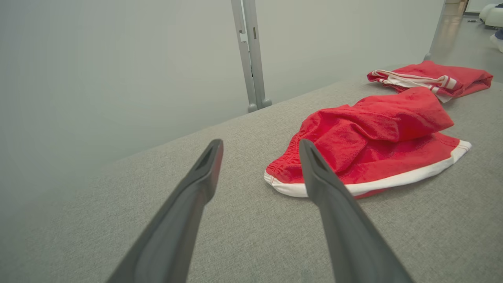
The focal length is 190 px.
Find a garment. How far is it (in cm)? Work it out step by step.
Position in the image: (383, 146)
Endpoints: (264, 174), (453, 123)
Size in pixels = sqrt((453 - 264)**2 + (174 - 123)**2) = 196 px
True size ~ 24.4 cm
Depth = focal length * true size / size in pixels = 190 * 24.4 / 196 = 23.7 cm
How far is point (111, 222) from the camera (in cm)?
24.8
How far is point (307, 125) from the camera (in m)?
0.27
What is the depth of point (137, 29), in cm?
50.4
